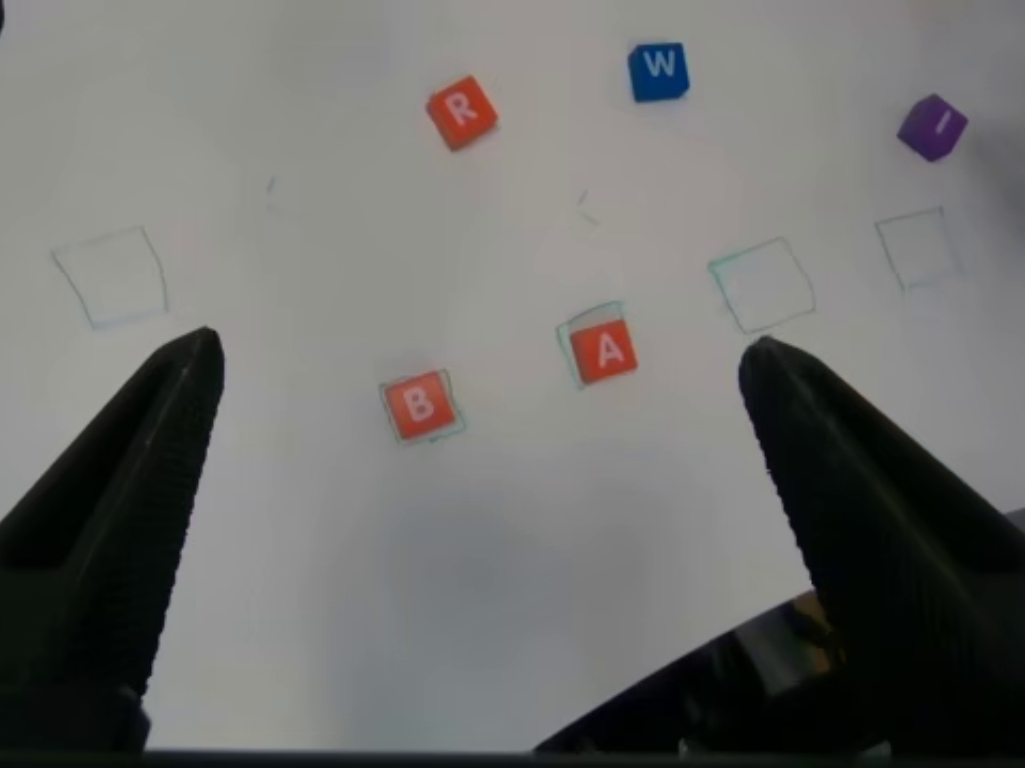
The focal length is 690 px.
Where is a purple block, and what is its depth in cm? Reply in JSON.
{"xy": [936, 124], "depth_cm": 43.8}
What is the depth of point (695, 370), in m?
0.417
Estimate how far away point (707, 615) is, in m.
0.405
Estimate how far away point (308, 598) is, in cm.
37.3
